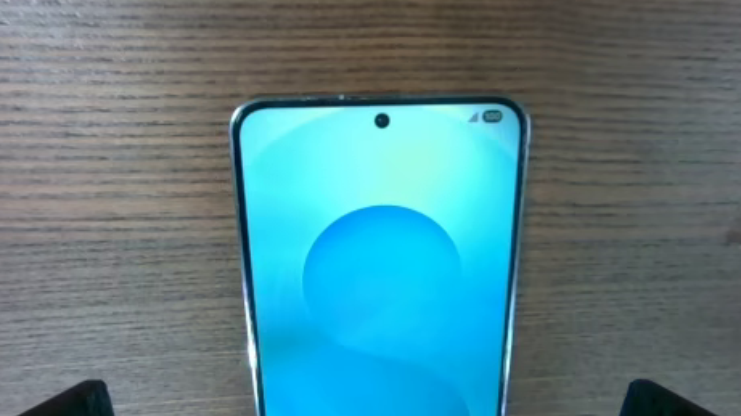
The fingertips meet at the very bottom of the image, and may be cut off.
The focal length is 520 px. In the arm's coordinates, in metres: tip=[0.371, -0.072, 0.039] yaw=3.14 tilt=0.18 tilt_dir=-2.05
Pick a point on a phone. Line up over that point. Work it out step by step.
Phone: pixel (378, 180)
Where the gripper would land: (353, 302)
Gap right in the image ≈ 0.006 m
Gap up in the image ≈ 0.033 m
Image right, in the arm's axes = (cos(yaw), sin(yaw)) = (cos(3.14), sin(3.14)) = (-1.000, 0.002)
Image up, in the arm's axes = (-sin(yaw), cos(yaw)) = (-0.002, -1.000)
Move = gap right · image right + gap up · image up = 0.006 · (-1.000, 0.002) + 0.033 · (-0.002, -1.000) = (-0.006, -0.033) m
Target = tip + move = (0.371, -0.072) + (-0.006, -0.033) = (0.365, -0.105) m
Distance to move = √((-0.006)² + (-0.033)²) = 0.034 m
Lined up already (within 0.02 m)? 0.034 ≥ 0.02, so no
